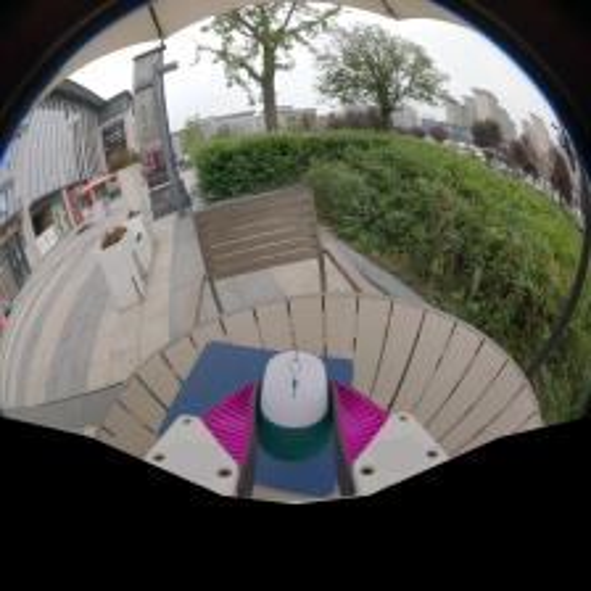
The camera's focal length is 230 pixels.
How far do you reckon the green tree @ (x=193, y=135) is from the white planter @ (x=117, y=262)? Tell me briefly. Roughly 385.9cm in a straight line.
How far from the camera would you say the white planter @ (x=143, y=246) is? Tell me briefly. It's roughly 227.2cm from the lens.
